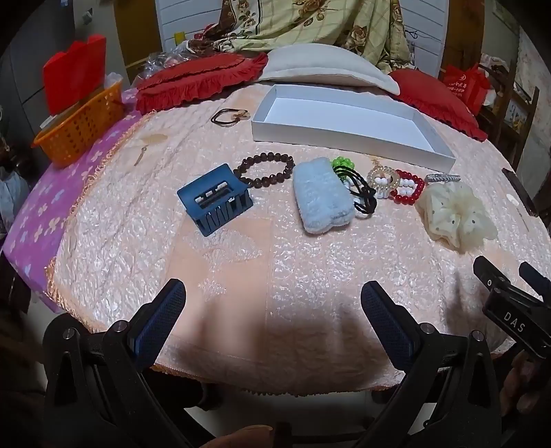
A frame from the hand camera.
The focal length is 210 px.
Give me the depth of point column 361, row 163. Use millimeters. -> 267 millimeters.
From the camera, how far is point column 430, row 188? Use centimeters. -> 20.4 centimeters.
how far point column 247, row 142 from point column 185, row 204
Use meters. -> 0.153 meters.
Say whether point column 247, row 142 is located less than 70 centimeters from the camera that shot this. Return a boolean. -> True
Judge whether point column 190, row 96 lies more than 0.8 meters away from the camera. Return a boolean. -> False
